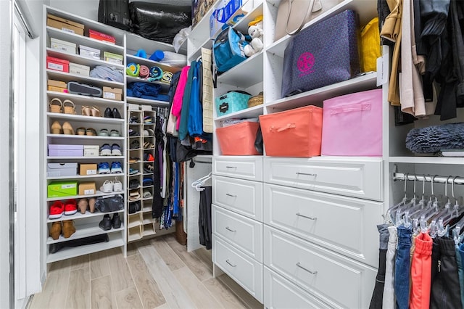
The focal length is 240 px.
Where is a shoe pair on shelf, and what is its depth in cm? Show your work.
Location: (62, 209)
Edge pixels: (48, 213), (76, 204)
Span in the image = sqrt((76 - 48)**2 + (213 - 204)**2) = 29 px
Actual span ~ 23.3 cm
Depth = focal length * actual span / span in the image = 240 * 23.3 / 29 = 192.8 cm
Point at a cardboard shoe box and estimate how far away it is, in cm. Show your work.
Location: (64, 25)
Edge pixels: (46, 19), (83, 30)
Span in the image = sqrt((83 - 46)**2 + (30 - 19)**2) = 39 px
Actual span ~ 30.8 cm
Depth = focal length * actual span / span in the image = 240 * 30.8 / 39 = 189.5 cm
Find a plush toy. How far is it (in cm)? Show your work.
Location: (254, 37)
Edge pixels: (251, 55), (259, 15)
Span in the image = sqrt((259 - 251)**2 + (55 - 15)**2) = 41 px
Actual span ~ 24.0 cm
Depth = focal length * actual span / span in the image = 240 * 24.0 / 41 = 140.5 cm
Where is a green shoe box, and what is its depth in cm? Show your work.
Location: (61, 188)
Edge pixels: (47, 190), (77, 187)
Span in the image = sqrt((77 - 47)**2 + (190 - 187)**2) = 30 px
Actual span ~ 23.5 cm
Depth = focal length * actual span / span in the image = 240 * 23.5 / 30 = 188.0 cm
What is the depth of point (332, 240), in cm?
109.3
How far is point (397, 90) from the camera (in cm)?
92.8
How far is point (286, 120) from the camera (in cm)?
121.3
